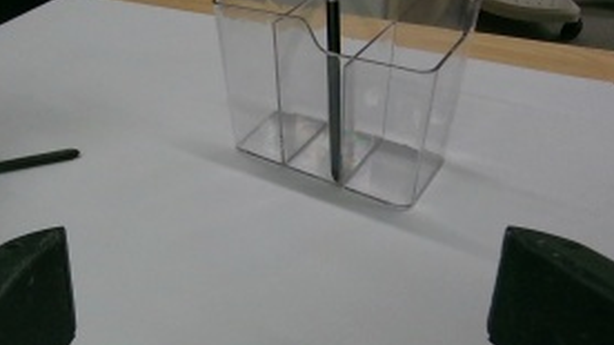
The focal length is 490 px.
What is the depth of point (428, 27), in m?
0.259
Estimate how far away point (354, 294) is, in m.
0.237
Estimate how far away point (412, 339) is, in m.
0.216
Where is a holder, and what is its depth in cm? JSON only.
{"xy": [405, 23], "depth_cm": 26.5}
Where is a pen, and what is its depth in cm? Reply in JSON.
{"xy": [58, 156], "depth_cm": 34.9}
